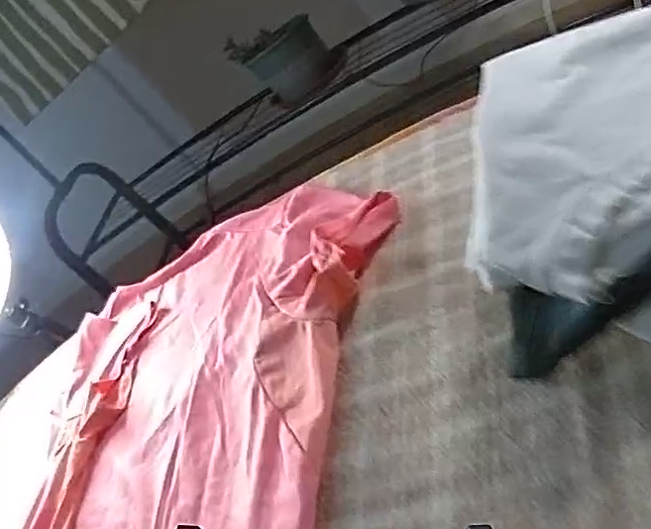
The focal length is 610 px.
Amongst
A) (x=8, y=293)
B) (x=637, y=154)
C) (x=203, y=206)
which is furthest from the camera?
(x=203, y=206)

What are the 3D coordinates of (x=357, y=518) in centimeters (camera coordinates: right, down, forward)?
(1.6, 12.3, 27.8)

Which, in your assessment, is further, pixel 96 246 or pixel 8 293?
pixel 96 246

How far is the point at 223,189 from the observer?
154.7cm

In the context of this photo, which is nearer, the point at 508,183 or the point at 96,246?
the point at 508,183

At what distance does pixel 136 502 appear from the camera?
390 mm

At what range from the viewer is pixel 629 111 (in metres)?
0.267

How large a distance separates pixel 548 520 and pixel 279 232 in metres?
0.344

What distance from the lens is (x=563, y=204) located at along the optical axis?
0.857 feet

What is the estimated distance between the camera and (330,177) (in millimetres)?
541

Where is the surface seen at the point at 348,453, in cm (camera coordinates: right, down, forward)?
(1.2, 10.0, 31.1)

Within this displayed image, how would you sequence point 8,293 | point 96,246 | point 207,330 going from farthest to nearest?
point 96,246
point 8,293
point 207,330

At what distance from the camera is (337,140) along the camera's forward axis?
4.403ft

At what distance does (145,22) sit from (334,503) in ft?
4.502

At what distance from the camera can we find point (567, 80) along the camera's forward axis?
0.308 m

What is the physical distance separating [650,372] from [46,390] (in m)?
0.669

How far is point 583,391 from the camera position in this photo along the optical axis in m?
0.252

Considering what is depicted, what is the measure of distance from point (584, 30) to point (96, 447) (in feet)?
1.587

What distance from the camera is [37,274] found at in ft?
6.112

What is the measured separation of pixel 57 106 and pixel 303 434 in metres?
1.483

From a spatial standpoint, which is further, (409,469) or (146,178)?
(146,178)

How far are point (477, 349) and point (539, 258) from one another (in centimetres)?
7.6

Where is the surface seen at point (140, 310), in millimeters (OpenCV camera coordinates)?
(-192, 44, 611)
